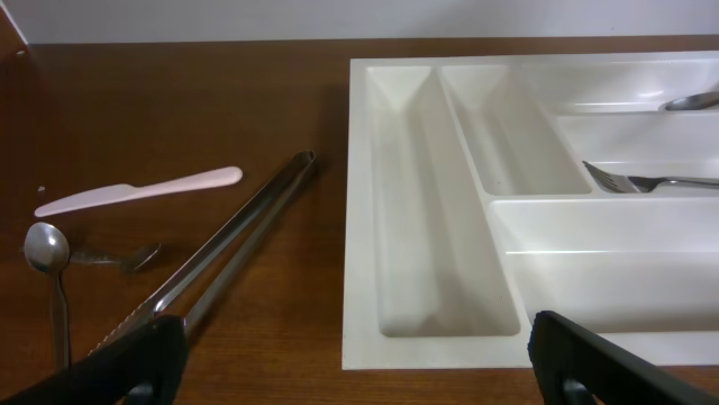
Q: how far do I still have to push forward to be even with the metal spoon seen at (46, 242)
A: Approx. 155mm.
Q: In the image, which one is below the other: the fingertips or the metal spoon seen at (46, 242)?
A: In the image, the fingertips are below the metal spoon seen at (46, 242).
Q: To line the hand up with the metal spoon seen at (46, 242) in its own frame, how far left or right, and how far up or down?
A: Shift 232mm to the left and 71mm down.
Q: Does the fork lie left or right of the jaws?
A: I'd say right.
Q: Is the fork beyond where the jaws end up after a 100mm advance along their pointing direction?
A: yes
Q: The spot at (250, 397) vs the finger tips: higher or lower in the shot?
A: In the shot, the spot at (250, 397) appears lower than the finger tips.
